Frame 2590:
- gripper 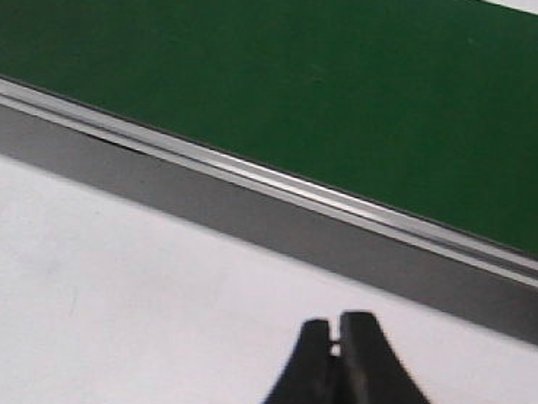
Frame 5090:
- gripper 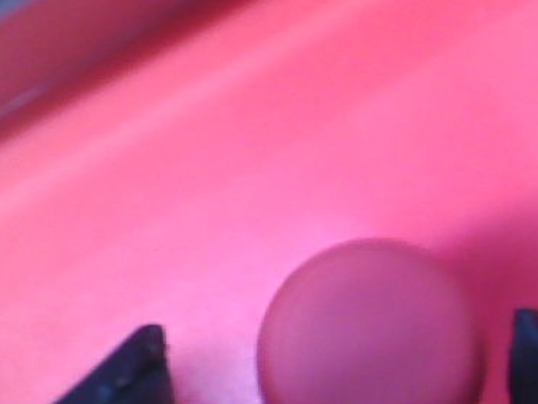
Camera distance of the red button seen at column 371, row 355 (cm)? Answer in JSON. {"result_cm": 12.0}
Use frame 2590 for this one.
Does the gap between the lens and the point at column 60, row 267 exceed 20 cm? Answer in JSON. {"result": true}
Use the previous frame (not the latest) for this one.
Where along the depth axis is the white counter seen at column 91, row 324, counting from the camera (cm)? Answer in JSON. {"result_cm": 35.6}
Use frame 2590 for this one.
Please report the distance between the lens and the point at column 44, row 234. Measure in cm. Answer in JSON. {"result_cm": 38.6}
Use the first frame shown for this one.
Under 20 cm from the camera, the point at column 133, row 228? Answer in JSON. {"result": false}
